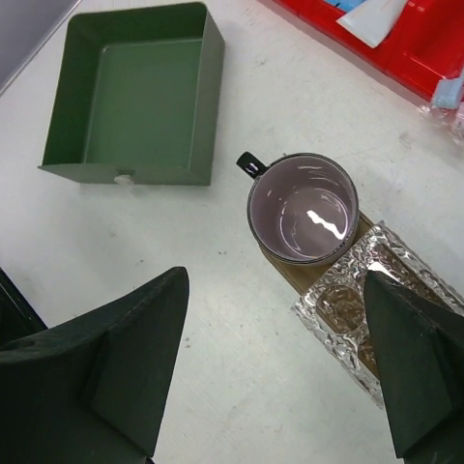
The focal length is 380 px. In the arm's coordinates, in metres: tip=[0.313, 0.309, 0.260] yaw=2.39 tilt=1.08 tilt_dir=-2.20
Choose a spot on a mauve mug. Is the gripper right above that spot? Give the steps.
Mauve mug: at (302, 198)
Going straight down, the gripper lands at: (320, 292)
Offset right in the image ≈ -0.026 m
Offset up in the image ≈ 0.099 m
Image right, in the arm's axes = (cos(yaw), sin(yaw)) = (cos(2.39), sin(2.39)) = (-0.731, 0.683)
Image up, in the arm's axes = (-sin(yaw), cos(yaw)) = (-0.683, -0.731)
Move = offset right × image right + offset up × image up = -0.026 × (-0.731, 0.683) + 0.099 × (-0.683, -0.731) = (-0.049, -0.090) m
New position = tip + move = (0.313, 0.309) + (-0.049, -0.090) = (0.264, 0.219) m
Length of the move = √((-0.049)² + (-0.090)²) = 0.102 m
Lined up (within 0.02 m)? 0.102 ≥ 0.02, so no
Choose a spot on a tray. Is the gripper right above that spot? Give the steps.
Tray: at (134, 115)
Going straight down, the gripper lands at: (320, 292)
Offset right in the image ≈ -0.244 m
Offset up in the image ≈ 0.228 m
Image right, in the arm's axes = (cos(yaw), sin(yaw)) = (cos(2.39), sin(2.39)) = (-0.731, 0.683)
Image up, in the arm's axes = (-sin(yaw), cos(yaw)) = (-0.683, -0.731)
Move = offset right × image right + offset up × image up = -0.244 × (-0.731, 0.683) + 0.228 × (-0.683, -0.731) = (0.023, -0.333) m
New position = tip + move = (0.313, 0.309) + (0.023, -0.333) = (0.336, -0.024) m
Length of the move = √(0.023² + (-0.333)²) = 0.334 m
Lined up (within 0.02 m)? 0.334 ≥ 0.02, so no
